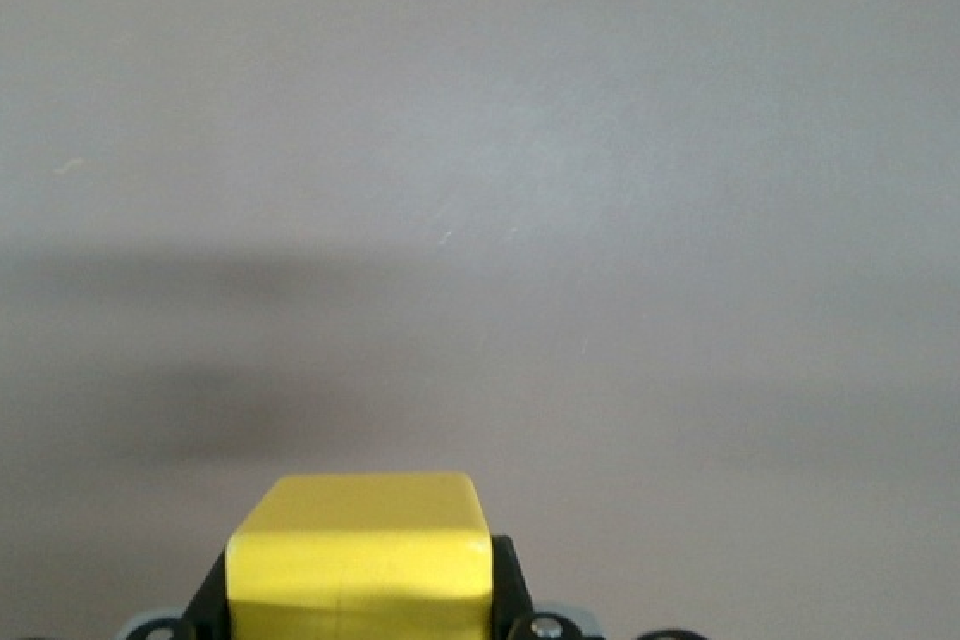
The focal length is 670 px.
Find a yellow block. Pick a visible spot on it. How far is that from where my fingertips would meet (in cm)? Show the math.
Where the fingertips would meet: at (369, 566), depth ≈ 16.4 cm
Yellow block: at (362, 572), depth ≈ 12.7 cm
Forward = object depth − fingertip depth = 12.7 − 16.4 = -3.7 cm
Right of the fingertips ≈ 0.1 cm
Down from the fingertips ≈ -1.2 cm
Total distance = √(forward² + right² + down²) = √((-3.7)² + 0.1² + (-1.2)²) = 3.9 cm
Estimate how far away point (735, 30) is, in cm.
36.9
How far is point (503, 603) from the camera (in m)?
0.13
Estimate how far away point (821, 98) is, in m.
0.38
